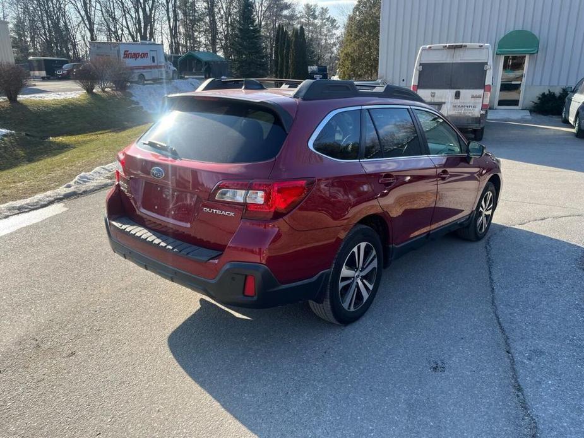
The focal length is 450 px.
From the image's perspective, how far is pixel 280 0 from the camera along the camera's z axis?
218 feet

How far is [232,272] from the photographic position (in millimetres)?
2783

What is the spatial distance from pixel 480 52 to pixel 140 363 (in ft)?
40.5

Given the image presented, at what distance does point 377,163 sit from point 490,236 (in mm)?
2765

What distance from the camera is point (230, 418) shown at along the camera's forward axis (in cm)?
253

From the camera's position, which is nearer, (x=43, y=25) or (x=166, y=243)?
(x=166, y=243)

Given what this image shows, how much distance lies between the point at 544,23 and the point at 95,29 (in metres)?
55.8

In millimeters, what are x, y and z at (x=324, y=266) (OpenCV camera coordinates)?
(224, 331, 3094)

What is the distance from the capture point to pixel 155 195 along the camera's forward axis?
10.7 ft

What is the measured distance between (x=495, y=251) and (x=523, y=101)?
1881 centimetres

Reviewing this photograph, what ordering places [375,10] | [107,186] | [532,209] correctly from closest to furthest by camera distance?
[532,209] < [107,186] < [375,10]

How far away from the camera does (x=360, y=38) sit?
27.6 meters

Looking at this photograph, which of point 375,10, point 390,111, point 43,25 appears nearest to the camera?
point 390,111

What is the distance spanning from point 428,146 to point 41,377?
3.66 m

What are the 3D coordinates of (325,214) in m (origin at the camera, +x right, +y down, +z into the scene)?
(0.23, -0.03, 3.01)

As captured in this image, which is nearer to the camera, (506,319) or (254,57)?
(506,319)

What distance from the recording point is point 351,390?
2764 mm

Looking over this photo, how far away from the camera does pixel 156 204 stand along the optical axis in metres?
3.25

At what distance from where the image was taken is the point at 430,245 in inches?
207

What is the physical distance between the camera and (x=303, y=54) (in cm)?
3775

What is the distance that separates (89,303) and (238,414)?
6.17 feet

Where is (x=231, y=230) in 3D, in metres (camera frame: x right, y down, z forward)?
(-0.39, 0.07, 2.84)

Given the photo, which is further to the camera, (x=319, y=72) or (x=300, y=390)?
(x=319, y=72)
